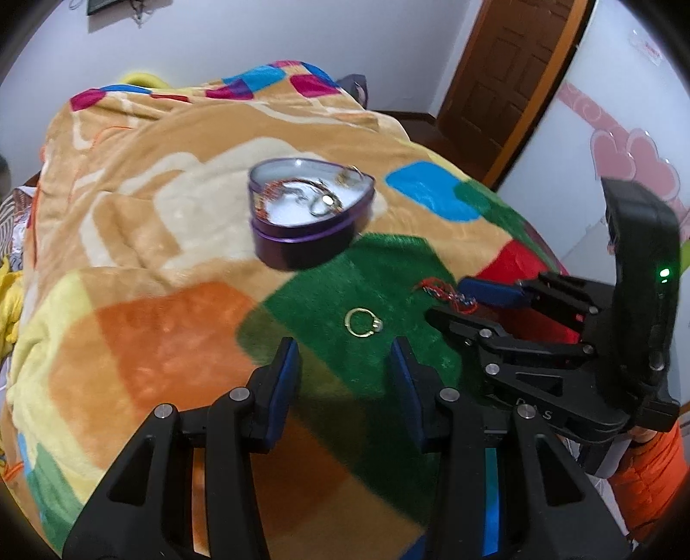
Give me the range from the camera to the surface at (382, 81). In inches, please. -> Somewhere near 56.2 inches.
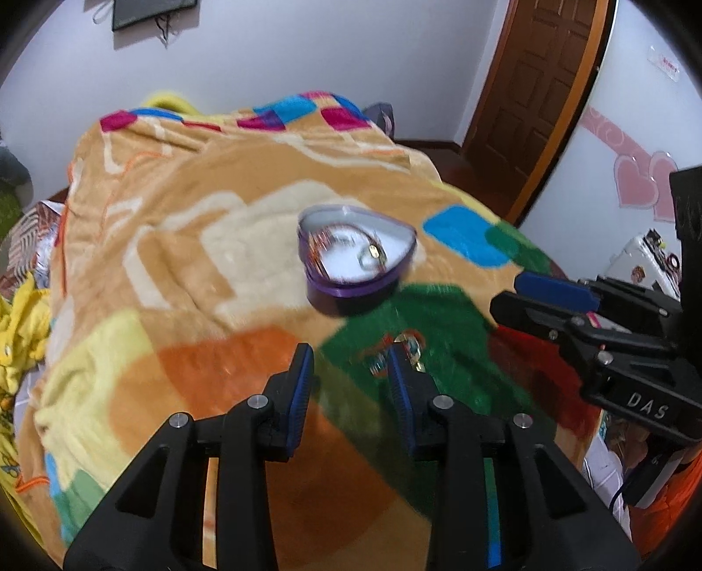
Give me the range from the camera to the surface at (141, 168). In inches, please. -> Somewhere near 13.0 inches.
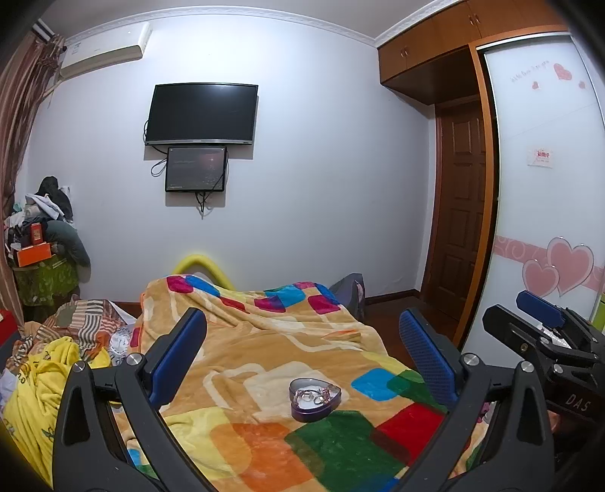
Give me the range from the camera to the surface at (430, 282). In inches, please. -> Somewhere near 81.6 inches.
